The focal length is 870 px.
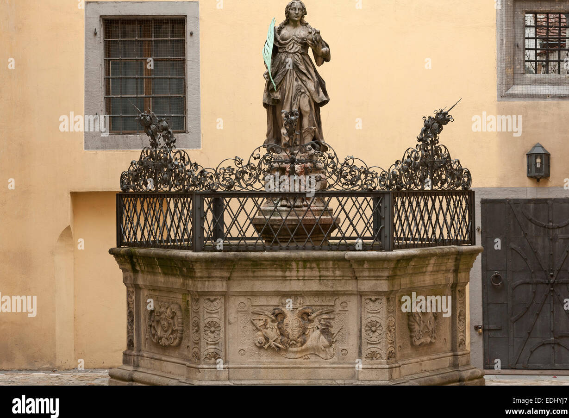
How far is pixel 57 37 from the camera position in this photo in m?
11.6

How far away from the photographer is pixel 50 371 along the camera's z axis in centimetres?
1135

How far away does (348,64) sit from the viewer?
38.0 feet

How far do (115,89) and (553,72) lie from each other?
5946 millimetres

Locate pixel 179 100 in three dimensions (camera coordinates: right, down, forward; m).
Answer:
(-1.43, -1.48, 11.79)

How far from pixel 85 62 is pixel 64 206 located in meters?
1.95

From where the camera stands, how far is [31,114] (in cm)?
1161

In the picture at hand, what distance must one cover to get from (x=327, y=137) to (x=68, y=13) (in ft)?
12.6

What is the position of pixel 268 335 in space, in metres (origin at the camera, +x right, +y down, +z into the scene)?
(-0.13, 1.01, 6.92)

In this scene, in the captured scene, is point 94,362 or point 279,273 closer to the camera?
point 279,273

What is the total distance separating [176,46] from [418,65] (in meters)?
3.27

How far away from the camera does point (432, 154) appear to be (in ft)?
25.2

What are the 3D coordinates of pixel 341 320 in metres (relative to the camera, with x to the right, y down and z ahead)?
(0.46, 0.88, 6.89)

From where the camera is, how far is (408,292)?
7.11 m

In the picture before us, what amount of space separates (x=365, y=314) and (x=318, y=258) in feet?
1.94

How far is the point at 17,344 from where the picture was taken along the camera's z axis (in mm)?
11481

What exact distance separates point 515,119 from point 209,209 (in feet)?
18.6

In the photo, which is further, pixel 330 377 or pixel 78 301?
pixel 78 301

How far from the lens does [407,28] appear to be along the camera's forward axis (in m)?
11.6

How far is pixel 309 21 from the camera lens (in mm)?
11545

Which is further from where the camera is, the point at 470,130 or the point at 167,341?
the point at 470,130
